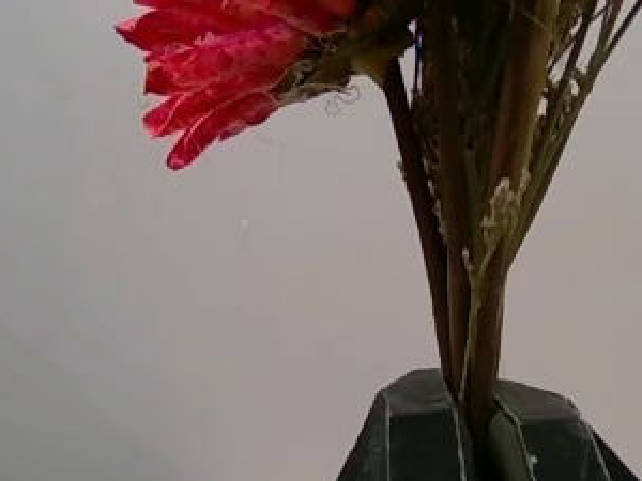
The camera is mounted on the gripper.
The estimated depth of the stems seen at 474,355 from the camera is 9 cm.
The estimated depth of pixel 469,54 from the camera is 9 cm.
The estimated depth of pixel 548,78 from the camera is 9 cm.
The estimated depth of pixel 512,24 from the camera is 9 cm.
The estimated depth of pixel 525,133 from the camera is 9 cm.
